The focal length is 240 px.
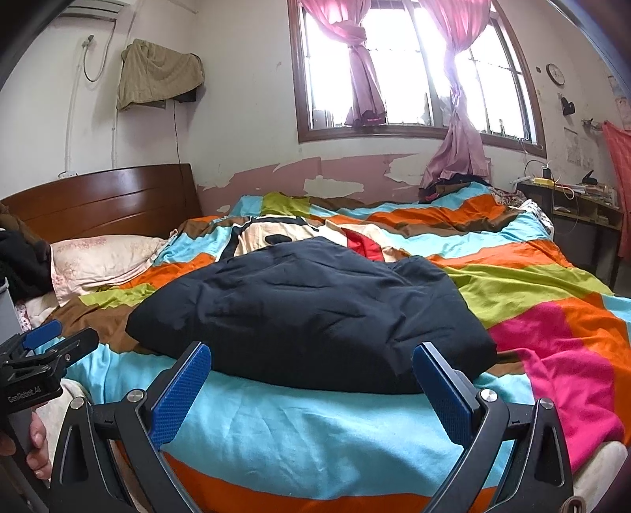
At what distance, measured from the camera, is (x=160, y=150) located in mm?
1281

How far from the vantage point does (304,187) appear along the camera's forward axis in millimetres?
1522

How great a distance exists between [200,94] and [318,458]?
7.206 feet

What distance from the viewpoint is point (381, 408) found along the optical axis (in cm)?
20.6

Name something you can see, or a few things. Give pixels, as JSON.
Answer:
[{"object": "striped multicoloured quilt", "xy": [532, 283]}]

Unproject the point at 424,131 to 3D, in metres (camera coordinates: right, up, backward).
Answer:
(0.698, 0.882, -1.189)

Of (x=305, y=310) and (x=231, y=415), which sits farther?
(x=305, y=310)

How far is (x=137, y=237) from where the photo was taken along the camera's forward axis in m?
0.869

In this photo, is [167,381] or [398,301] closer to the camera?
[167,381]

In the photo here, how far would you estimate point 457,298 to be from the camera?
0.283 meters

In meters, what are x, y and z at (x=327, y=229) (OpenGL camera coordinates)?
(0.062, 0.175, -0.946)

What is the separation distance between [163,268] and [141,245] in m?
0.209

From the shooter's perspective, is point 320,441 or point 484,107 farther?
point 484,107

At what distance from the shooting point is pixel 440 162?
1211 millimetres

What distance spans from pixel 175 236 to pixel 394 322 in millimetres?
1032

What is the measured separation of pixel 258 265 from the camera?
15.91 inches

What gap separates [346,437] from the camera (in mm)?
176

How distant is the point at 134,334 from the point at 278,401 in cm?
27.8
